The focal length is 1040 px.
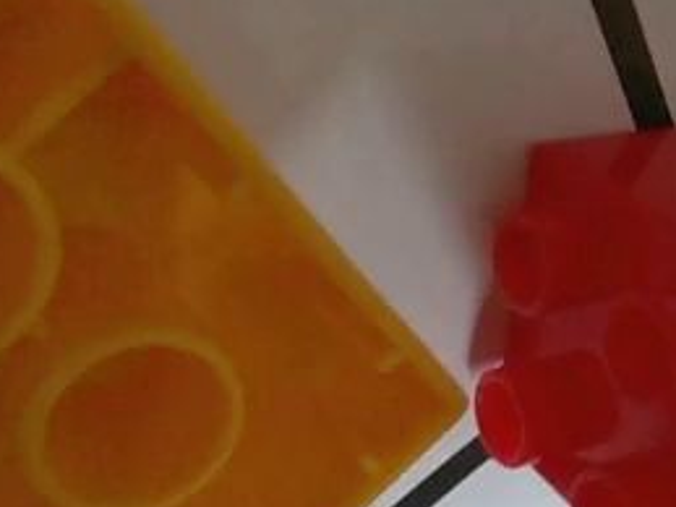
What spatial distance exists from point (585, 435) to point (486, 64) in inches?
1.27

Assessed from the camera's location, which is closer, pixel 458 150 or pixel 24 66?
pixel 24 66

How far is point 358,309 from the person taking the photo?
0.064 meters

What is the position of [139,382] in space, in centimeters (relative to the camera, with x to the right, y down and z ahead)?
(-1.2, 0.8, 6.3)

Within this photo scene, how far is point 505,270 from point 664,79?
0.024 meters

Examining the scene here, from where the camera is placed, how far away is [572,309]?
0.279 ft

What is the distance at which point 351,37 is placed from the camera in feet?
0.262

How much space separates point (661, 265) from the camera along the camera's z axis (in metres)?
0.077

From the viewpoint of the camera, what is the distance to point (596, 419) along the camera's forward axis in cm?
8.5

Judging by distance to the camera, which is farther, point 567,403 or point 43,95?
point 567,403

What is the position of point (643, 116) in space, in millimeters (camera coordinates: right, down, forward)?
(29, -13, 96)

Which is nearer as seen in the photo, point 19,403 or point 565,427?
point 19,403

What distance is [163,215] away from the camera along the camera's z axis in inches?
2.32

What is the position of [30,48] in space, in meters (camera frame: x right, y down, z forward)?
(-0.015, -0.010, 0.054)

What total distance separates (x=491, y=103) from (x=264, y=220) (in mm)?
35

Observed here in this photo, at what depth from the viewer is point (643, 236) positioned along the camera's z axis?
0.257ft

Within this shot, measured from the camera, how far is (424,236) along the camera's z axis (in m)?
0.091

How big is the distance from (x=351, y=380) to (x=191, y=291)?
12 millimetres

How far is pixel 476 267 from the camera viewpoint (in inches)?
3.72
